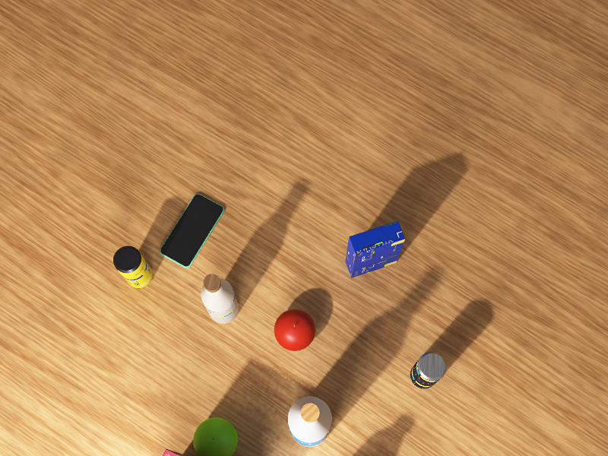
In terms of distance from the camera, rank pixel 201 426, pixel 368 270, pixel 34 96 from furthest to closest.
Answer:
pixel 34 96 > pixel 368 270 > pixel 201 426

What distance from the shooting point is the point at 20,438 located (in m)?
1.699

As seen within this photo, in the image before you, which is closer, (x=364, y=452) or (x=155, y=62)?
(x=364, y=452)

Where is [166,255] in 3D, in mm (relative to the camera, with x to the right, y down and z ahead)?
(-279, 56, 1794)

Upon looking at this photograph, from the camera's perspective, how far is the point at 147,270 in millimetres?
1735

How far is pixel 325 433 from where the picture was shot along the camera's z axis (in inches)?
59.66

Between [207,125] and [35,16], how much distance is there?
1.536 ft

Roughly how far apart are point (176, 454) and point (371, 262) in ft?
1.693

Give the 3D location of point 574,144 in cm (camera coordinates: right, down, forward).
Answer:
(56.8, -17.7, 187.0)

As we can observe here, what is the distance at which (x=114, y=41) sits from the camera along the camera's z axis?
1.944 metres

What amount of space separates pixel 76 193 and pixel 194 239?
27.0cm

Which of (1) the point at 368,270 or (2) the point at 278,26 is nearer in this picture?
(1) the point at 368,270

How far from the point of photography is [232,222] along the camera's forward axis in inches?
71.77

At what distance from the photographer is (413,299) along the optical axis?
177.5cm

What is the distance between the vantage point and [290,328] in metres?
1.684

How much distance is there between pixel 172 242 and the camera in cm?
180.2

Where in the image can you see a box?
(374, 248)

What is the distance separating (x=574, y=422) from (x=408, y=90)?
2.483 ft
